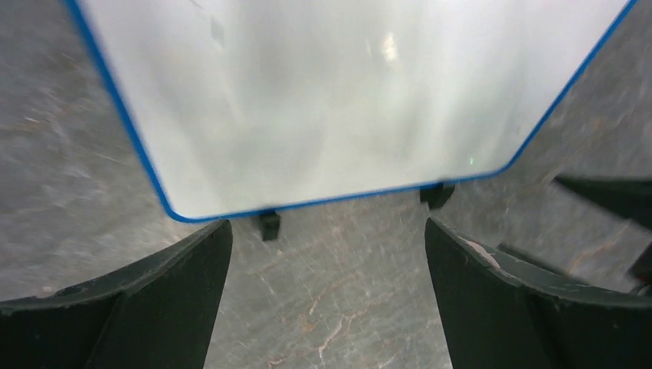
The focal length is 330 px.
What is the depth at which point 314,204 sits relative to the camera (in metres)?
0.28

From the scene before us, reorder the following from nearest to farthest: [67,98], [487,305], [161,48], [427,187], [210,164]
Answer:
[487,305] → [161,48] → [210,164] → [67,98] → [427,187]

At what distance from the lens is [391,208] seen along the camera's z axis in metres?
0.32

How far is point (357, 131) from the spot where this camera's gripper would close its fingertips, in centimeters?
9.4

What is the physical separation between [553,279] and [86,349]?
103mm

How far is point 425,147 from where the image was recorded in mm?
256

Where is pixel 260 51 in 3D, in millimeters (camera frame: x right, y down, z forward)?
(-35, -67, 165)

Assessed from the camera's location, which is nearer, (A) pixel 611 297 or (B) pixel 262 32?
(A) pixel 611 297

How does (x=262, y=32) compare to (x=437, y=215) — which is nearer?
(x=262, y=32)

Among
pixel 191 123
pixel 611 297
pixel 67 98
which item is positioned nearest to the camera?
pixel 611 297

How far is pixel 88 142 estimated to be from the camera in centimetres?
24.3

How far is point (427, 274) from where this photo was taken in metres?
0.34

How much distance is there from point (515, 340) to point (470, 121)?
0.20 meters

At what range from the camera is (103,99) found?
0.796 feet

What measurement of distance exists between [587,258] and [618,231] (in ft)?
0.18

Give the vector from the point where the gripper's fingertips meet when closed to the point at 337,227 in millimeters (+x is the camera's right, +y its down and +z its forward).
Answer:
(8, 20, 154)

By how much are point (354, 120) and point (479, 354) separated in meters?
0.15

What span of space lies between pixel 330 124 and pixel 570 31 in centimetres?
16.3

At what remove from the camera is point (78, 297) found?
0.222ft

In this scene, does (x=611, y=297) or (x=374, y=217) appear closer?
(x=611, y=297)

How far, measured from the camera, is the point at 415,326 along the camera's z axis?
0.34 meters

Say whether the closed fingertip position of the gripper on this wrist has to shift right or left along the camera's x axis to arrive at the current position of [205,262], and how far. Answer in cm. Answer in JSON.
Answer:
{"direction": "left", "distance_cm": 4.2}

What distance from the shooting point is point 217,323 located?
0.931 feet

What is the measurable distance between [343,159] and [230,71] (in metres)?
0.10

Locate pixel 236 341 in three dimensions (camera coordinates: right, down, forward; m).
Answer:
(-0.083, 0.137, 0.290)

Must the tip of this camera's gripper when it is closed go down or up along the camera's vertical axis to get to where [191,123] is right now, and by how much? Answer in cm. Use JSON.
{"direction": "up", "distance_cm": 5.3}

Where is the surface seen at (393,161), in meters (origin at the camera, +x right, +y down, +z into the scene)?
(0.048, -0.019, 0.257)
